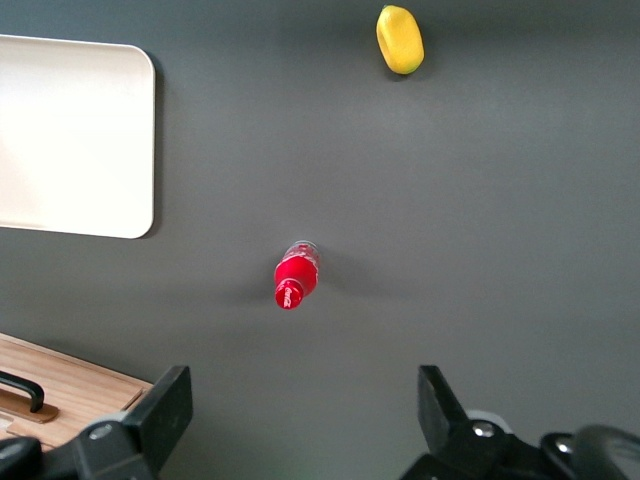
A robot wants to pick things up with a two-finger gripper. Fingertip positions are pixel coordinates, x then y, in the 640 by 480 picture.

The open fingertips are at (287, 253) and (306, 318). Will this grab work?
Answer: Yes

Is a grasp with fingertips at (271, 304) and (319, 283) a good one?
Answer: Yes

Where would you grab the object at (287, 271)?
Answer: [[284, 257], [303, 315]]

